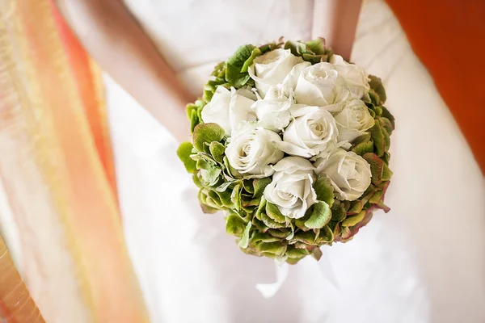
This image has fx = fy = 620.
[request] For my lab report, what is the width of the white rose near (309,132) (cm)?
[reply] 6.0 cm
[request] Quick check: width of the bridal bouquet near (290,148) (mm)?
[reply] 233 mm
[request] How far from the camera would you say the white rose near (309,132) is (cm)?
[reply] 62.3 cm
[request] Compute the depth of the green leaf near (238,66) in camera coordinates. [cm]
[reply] 71.3 cm
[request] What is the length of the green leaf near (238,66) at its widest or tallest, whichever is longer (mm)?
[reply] 48 mm
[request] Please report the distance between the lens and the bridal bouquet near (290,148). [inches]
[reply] 25.3 in
